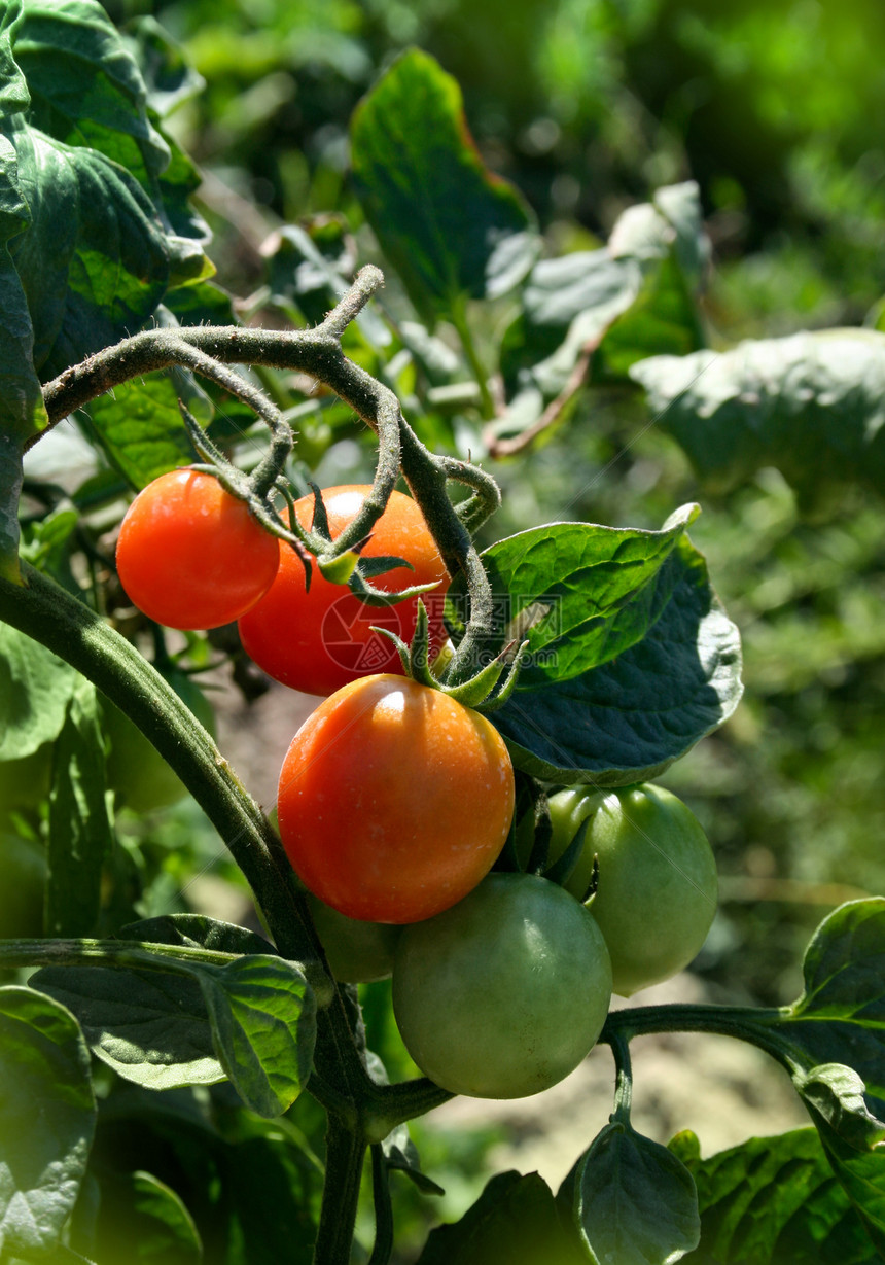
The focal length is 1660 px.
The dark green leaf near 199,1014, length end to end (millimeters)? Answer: 54 mm
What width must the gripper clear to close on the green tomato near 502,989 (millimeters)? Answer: 40 mm
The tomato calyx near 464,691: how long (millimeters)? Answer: 29 mm
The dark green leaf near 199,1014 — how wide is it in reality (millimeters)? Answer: 31 mm
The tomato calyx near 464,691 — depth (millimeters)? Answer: 315 mm
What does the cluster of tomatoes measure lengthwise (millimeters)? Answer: 136 mm
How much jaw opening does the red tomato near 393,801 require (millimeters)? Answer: 43 mm
